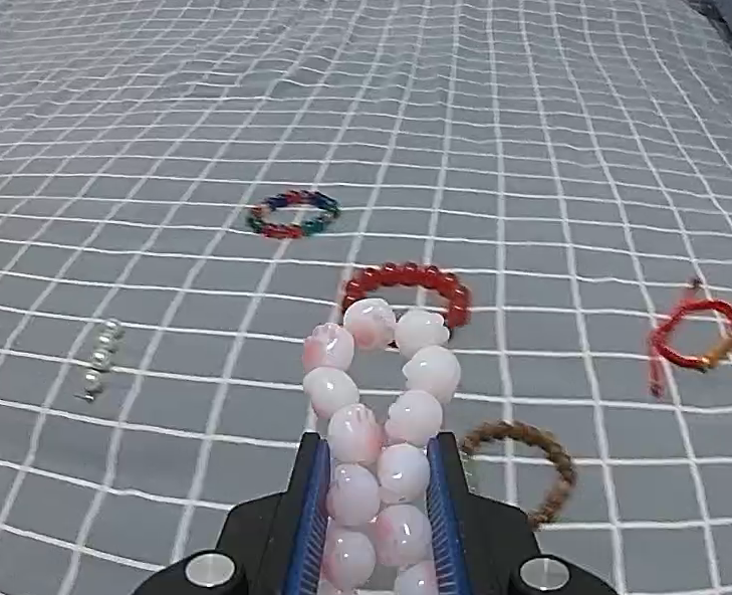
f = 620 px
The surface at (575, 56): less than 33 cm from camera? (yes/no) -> No
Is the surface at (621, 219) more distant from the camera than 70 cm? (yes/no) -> No
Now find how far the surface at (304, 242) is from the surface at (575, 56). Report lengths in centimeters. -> Roughly 55.2 cm
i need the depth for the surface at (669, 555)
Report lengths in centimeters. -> Roughly 24.6 cm
